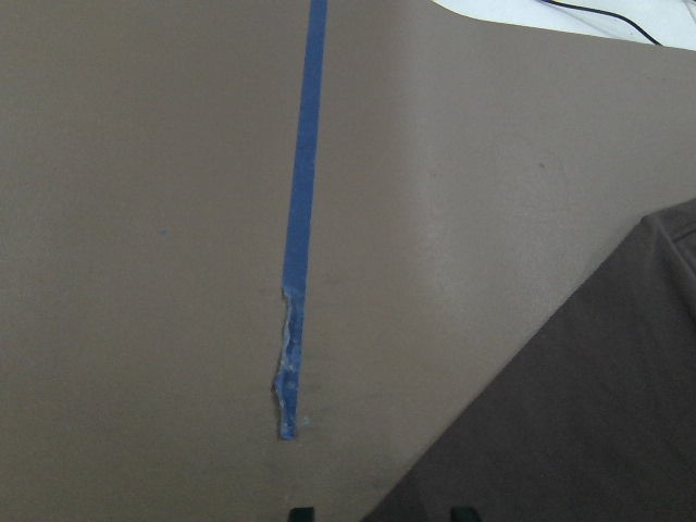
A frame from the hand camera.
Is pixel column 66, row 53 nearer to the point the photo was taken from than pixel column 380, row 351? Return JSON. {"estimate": false}
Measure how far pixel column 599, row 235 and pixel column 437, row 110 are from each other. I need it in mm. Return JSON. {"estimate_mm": 104}
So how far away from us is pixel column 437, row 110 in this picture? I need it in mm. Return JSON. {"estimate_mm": 272}
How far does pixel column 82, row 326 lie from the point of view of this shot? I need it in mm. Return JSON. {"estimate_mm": 190}
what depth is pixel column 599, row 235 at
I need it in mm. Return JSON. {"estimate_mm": 243}
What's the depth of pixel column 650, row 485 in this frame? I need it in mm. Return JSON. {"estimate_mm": 187}
